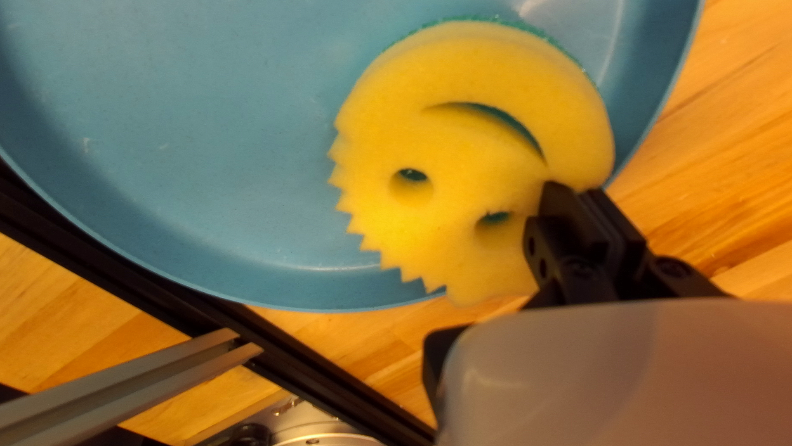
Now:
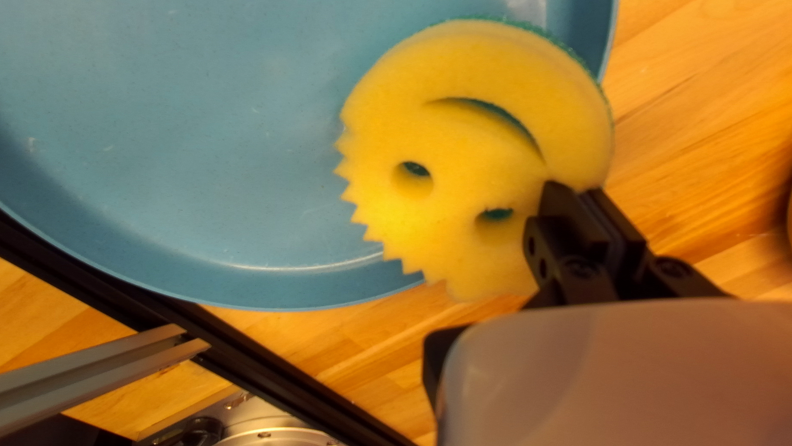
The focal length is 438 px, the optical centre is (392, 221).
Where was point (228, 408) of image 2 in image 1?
[276, 414]
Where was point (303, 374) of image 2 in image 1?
[352, 377]
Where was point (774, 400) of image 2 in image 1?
on the gripper
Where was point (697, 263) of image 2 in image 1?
[767, 251]
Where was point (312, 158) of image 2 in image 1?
hidden
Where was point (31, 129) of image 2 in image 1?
[86, 128]
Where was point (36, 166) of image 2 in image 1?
[91, 167]
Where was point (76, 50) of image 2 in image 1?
[134, 43]
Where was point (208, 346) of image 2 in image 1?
[261, 350]
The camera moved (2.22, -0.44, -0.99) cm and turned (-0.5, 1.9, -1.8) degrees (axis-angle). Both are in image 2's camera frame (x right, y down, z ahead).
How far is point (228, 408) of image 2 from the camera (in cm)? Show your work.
Same point in image 1: (276, 414)
Lens distortion: small
With the camera's turn undone = (276, 414) rotated by (0.5, -1.9, 1.8) degrees = (255, 407)
Disparity in x = 255 - 228 = 27 px
Pixels from centre = 255 - 392 = -137 px
Depth = (focal length · move right - pixels from centre · move ahead) / disparity = (438 · 2.22 - (-137) · (-0.99)) / 27 = (972.36 - 135.63) / 27 = 836.73 / 27 = 31.0 cm
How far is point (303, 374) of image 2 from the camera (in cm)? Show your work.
Same point in image 1: (352, 377)
Lens distortion: small
With the camera's turn undone = (352, 377) rotated by (0.5, -1.9, 1.8) degrees = (333, 372)
Disparity in x = 333 - 303 = 30 px
Pixels from centre = 333 - 392 = -59 px
Depth = (focal length · move right - pixels from centre · move ahead) / disparity = (438 · 2.22 - (-59) · (-0.99)) / 30 = (972.36 - 58.41) / 30 = 913.95 / 30 = 30.5 cm
